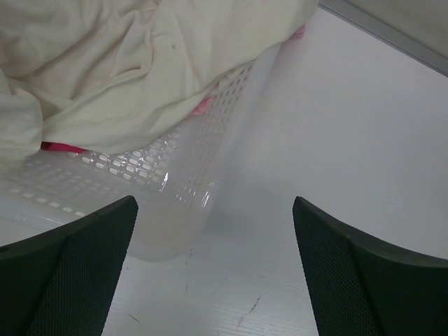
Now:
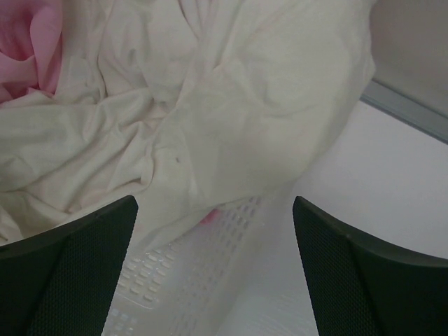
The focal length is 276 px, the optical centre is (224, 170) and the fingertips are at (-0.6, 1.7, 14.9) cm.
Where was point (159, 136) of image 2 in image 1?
[155, 23]
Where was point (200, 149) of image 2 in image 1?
[193, 35]
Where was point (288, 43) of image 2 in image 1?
out of view
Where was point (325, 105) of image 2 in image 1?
out of view
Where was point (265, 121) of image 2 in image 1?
out of view
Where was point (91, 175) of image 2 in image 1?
[93, 64]
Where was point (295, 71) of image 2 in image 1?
out of view
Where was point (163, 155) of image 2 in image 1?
[160, 42]
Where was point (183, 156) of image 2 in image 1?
[178, 43]
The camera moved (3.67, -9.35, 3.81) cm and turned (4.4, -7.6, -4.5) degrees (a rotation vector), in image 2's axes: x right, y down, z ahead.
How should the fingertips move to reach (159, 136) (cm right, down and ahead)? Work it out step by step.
In image 1: (155, 23)
Lens distortion: small
Without the rotation = (155, 23) rotated by (-4.4, 7.6, 4.5) degrees = (205, 49)
Disparity in y = 49 - 136 = -87 px
Pixels from centre = 49 - 170 = -121 px
Depth = (focal length * move down - pixels from centre * move ahead) / disparity = (276 * (-9.35) - (-121) * 3.81) / (-87) = (-2580.6 - (-461.01)) / (-87) = -2119.59 / (-87) = 24.4 cm
Right of the camera = (x - centre x) * depth / focal length = (159 - 224) * 24.4 / 276 = -5.7 cm
Down from the camera = (y - centre y) * depth / focal length = (136 - 170) * 24.4 / 276 = -3.0 cm
Offset = (right, down, depth) - fingertips = (-5.7, -3.0, 24.4) - (-0.6, 1.7, 14.9) = (-5.1, -4.7, 9.5) cm
Would the fingertips close on that exact spot? no
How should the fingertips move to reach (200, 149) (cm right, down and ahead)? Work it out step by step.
In image 1: (193, 35)
Lens distortion: small
Without the rotation = (193, 35) rotated by (-4.4, 7.6, 4.5) degrees = (240, 60)
Disparity in y = 60 - 149 = -89 px
Pixels from centre = 60 - 170 = -110 px
Depth = (focal length * move down - pixels from centre * move ahead) / disparity = (276 * (-9.35) - (-110) * 3.81) / (-89) = (-2580.6 - (-419.1)) / (-89) = -2161.5 / (-89) = 24.3 cm
Right of the camera = (x - centre x) * depth / focal length = (200 - 224) * 24.3 / 276 = -2.1 cm
Down from the camera = (y - centre y) * depth / focal length = (149 - 170) * 24.3 / 276 = -1.8 cm
Offset = (right, down, depth) - fingertips = (-2.1, -1.8, 24.3) - (-0.6, 1.7, 14.9) = (-1.5, -3.5, 9.4) cm
Would the fingertips close on that exact spot? no
